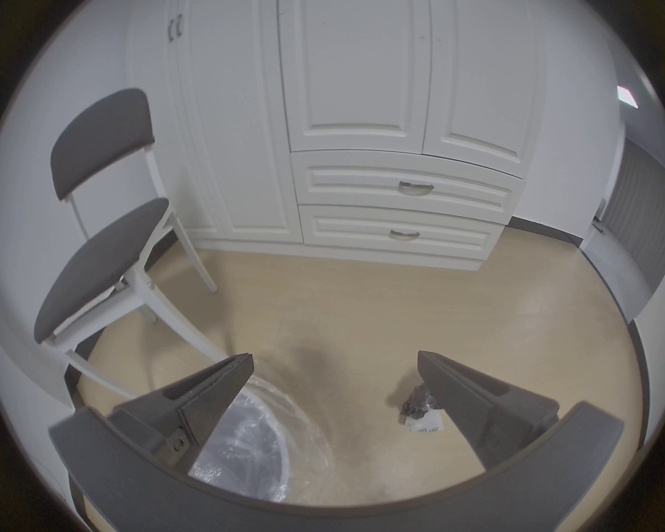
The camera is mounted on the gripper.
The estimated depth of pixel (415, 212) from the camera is 0.566 meters.
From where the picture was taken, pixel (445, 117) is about 0.354 meters away.
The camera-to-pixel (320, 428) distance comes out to 0.347 meters.
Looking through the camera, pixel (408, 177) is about 0.490 meters away.
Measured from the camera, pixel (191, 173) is 0.584 meters away.
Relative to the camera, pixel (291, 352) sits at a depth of 0.503 meters.
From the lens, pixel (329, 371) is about 0.456 meters away.
